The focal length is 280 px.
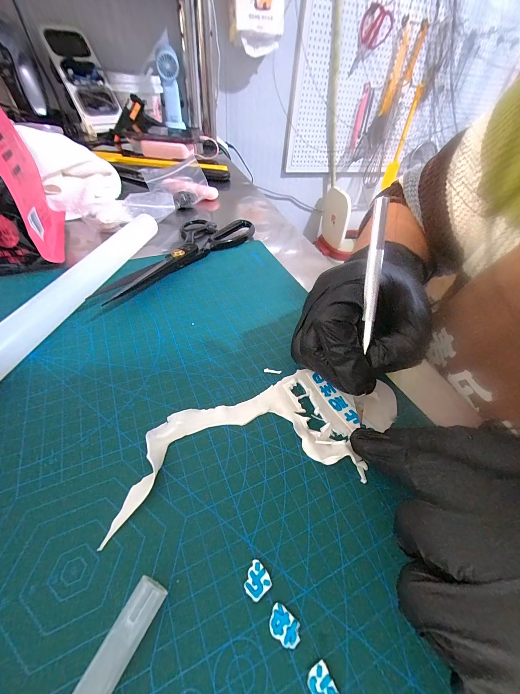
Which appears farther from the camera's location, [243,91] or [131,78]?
[243,91]

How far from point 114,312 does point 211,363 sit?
0.10 meters

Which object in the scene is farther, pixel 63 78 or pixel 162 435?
pixel 63 78

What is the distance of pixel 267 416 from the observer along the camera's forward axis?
187 mm

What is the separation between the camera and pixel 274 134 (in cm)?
106.7

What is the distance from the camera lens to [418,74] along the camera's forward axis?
3.199 feet

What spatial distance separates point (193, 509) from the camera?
0.477ft

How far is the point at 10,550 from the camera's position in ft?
0.42

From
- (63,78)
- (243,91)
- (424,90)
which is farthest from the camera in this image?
(424,90)

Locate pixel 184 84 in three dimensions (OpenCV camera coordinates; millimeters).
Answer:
(-214, -742, 793)

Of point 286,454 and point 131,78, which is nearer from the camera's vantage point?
point 286,454

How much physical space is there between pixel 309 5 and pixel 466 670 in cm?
127.8

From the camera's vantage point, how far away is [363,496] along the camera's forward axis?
0.16 meters

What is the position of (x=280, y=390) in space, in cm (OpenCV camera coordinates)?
(1.5, 3.1, 20.1)

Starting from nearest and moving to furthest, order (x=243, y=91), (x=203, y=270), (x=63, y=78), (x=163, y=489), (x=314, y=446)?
(x=163, y=489) → (x=314, y=446) → (x=203, y=270) → (x=63, y=78) → (x=243, y=91)

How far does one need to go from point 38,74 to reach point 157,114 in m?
0.26

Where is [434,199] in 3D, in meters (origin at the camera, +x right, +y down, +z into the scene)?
(0.176, -0.149, 0.284)

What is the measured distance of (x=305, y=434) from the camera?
0.579ft

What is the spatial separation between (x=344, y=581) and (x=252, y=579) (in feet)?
0.14

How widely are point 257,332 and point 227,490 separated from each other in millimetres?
130

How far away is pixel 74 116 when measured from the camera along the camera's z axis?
2.425ft

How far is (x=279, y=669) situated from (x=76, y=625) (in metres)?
0.08

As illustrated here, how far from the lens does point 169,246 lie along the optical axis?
15.46 inches
